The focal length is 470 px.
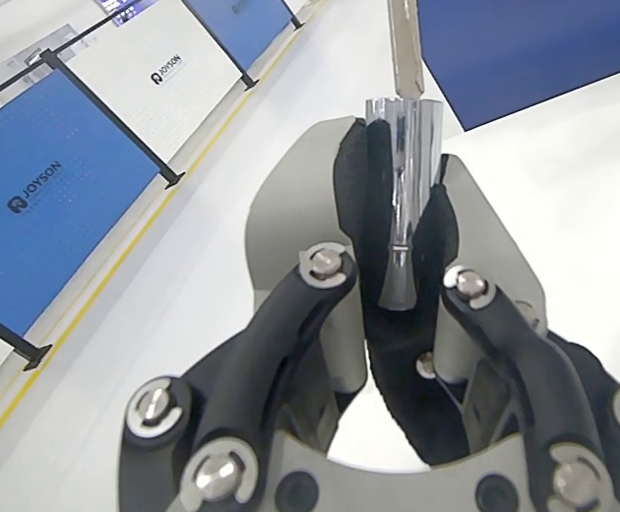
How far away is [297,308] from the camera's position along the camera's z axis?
84 millimetres

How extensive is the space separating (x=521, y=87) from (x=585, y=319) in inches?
16.42

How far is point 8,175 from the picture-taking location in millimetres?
2998

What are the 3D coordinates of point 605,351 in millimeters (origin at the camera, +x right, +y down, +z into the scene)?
(213, 72, 325)

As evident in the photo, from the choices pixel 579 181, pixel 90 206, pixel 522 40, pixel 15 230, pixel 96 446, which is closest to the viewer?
pixel 579 181

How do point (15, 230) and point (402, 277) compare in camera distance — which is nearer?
point (402, 277)

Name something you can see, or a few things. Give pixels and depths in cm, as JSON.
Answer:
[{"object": "key", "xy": [404, 32], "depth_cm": 11.1}, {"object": "lock", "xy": [408, 150], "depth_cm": 10.5}]

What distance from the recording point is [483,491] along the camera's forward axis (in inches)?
2.54

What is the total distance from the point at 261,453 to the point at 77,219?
138.47 inches

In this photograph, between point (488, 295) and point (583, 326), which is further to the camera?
point (583, 326)

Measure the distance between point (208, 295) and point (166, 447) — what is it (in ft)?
7.005

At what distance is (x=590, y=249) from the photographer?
38.2cm

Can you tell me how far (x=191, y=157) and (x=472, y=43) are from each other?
3566 millimetres

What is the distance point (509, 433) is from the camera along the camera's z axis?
0.245 feet

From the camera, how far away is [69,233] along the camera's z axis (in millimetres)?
3227

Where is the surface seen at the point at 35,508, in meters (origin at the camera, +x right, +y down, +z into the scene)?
(-0.947, 0.870, 1.937)

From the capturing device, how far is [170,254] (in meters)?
2.780

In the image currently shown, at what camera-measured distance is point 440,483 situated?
6.5cm
